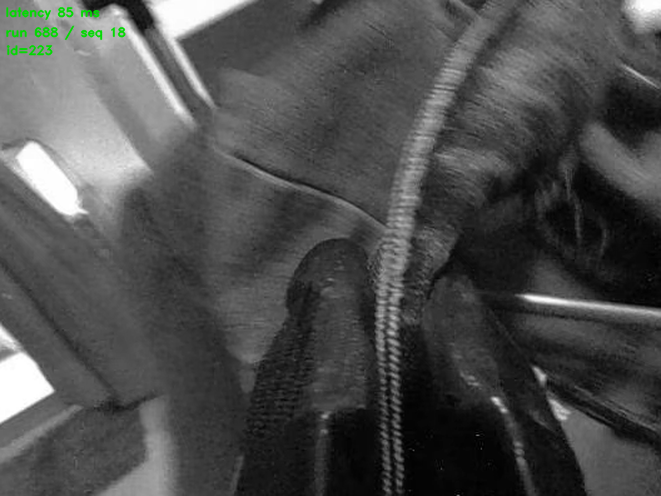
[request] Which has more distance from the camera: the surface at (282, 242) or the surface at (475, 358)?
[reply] the surface at (282, 242)
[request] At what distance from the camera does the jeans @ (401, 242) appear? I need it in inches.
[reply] 2.9 inches
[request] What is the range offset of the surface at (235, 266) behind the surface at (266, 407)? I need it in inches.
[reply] 2.0 inches
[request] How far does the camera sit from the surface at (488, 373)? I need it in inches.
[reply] 2.5 inches
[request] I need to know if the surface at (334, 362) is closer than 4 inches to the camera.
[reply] yes
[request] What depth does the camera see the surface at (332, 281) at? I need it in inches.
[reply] 2.8 inches
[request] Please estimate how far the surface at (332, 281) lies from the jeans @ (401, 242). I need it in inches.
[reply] 0.5 inches
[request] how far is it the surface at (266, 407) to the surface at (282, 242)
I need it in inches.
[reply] 2.0 inches
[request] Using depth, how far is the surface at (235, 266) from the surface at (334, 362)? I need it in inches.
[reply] 2.3 inches
